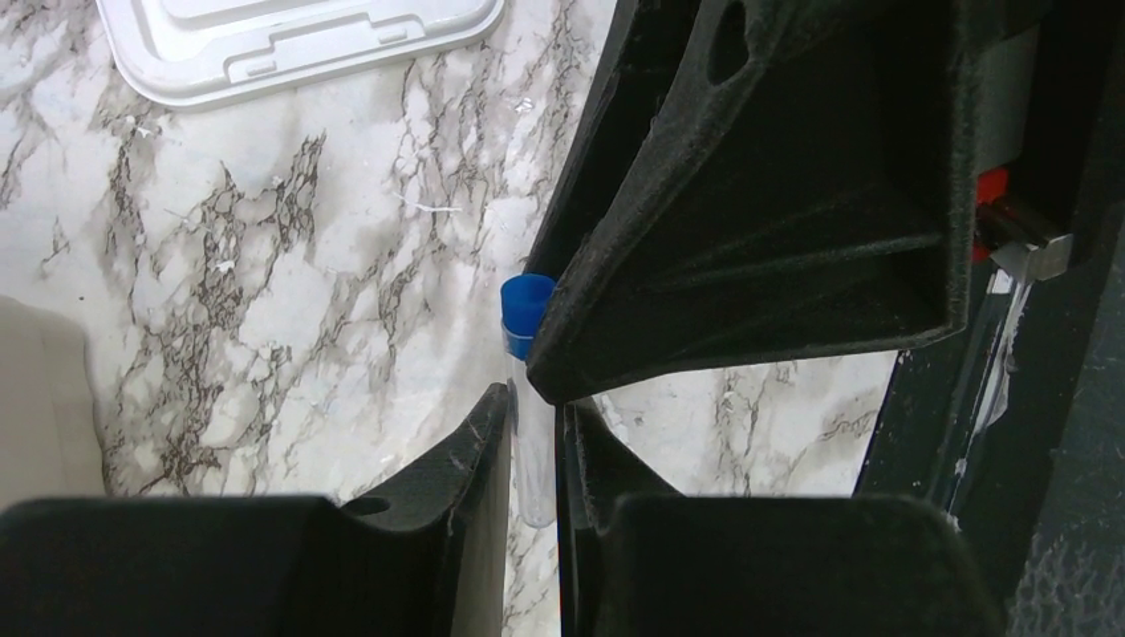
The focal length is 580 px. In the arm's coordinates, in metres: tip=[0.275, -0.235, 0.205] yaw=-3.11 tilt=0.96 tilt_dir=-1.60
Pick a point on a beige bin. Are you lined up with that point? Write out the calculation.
Beige bin: at (48, 441)
Where the gripper would land if lowered straight down: (539, 398)
Error right in the picture ≈ -0.219 m
Error up in the picture ≈ -0.022 m
Picture right, in the arm's axes = (cos(yaw), sin(yaw)) = (cos(-3.11), sin(-3.11)) = (-1.000, -0.032)
Picture up, in the arm's axes = (-sin(yaw), cos(yaw)) = (0.032, -1.000)
Move = error right × picture right + error up × picture up = -0.219 × (-1.000, -0.032) + (-0.022) × (0.032, -1.000) = (0.218, 0.029) m
Goal = tip + move = (0.275, -0.235) + (0.218, 0.029) = (0.493, -0.206) m
Length of the move = √(0.218² + 0.029²) = 0.220 m
Lined up (within 0.02 m)? 0.220 ≥ 0.02, so no
